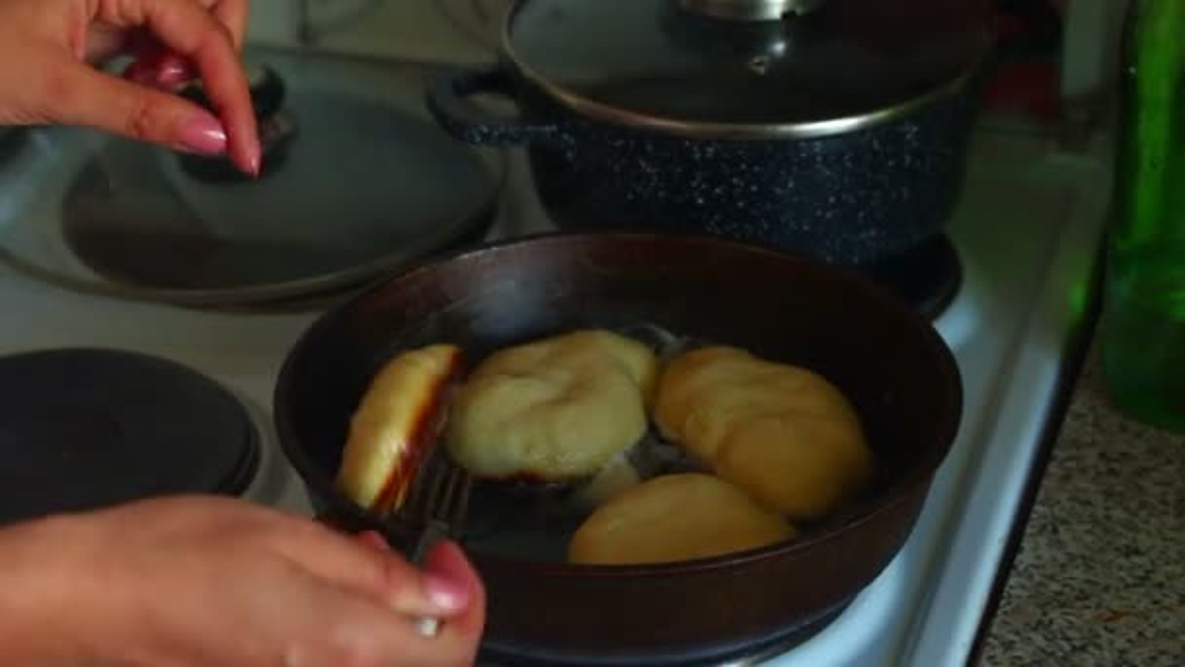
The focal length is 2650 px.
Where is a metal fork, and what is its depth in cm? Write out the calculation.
Pixel: (437, 513)
Endpoints: (423, 634), (443, 453)
Size in the image = √((443 - 423)² + (634 - 453)²) = 182 px
True size ≈ 7.3 cm
Depth = focal length × true size / size in the image = 2650 × 7.3 / 182 = 106.3 cm
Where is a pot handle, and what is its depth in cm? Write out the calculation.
Pixel: (478, 119)
Endpoints: (431, 88), (552, 137)
Size in the image = √((552 - 431)² + (137 - 88)²) = 131 px
True size ≈ 5.7 cm
Depth = focal length × true size / size in the image = 2650 × 5.7 / 131 = 115.3 cm
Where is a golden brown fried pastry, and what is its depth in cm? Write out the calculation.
Pixel: (675, 523)
Endpoints: (573, 535), (788, 523)
Size in the image = √((788 - 573)² + (535 - 523)²) = 215 px
True size ≈ 8.3 cm
Depth = focal length × true size / size in the image = 2650 × 8.3 / 215 = 102.3 cm
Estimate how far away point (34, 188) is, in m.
1.353
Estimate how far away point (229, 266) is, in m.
1.270
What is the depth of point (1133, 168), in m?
1.147
